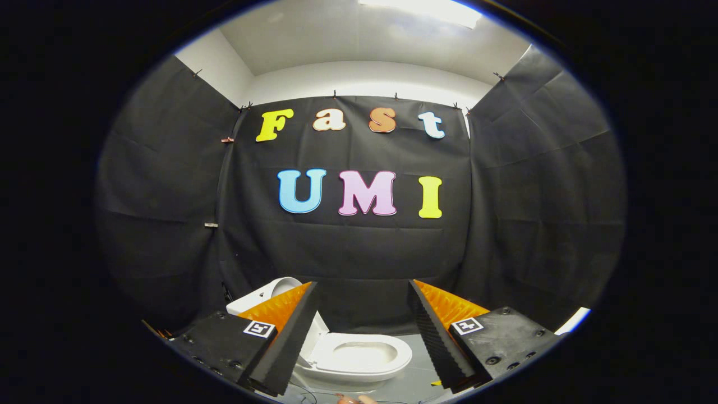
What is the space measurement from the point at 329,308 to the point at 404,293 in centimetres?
50.3

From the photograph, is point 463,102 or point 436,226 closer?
point 436,226

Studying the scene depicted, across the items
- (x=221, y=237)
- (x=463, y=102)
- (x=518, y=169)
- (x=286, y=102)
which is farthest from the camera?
(x=463, y=102)

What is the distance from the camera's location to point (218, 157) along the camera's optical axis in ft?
3.47

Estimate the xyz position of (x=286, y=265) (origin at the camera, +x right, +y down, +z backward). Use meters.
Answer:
(-0.491, 0.406, -1.038)

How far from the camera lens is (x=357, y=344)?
0.57 meters

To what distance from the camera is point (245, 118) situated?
124.7cm

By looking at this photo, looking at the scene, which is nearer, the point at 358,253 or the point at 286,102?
the point at 358,253

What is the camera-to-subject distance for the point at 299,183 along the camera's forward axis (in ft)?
3.70

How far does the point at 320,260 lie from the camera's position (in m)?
1.06

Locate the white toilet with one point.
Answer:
[359,359]

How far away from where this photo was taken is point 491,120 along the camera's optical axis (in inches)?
41.49

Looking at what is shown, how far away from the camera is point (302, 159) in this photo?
1.18 meters

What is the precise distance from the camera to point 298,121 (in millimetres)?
1266

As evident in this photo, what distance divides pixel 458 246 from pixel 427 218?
32.5cm

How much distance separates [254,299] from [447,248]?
1.13 metres

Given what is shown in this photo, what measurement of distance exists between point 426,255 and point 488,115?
54.86 inches

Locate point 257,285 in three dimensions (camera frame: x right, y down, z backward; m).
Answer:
(-0.759, 0.622, -1.039)

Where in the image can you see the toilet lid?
(280,288)
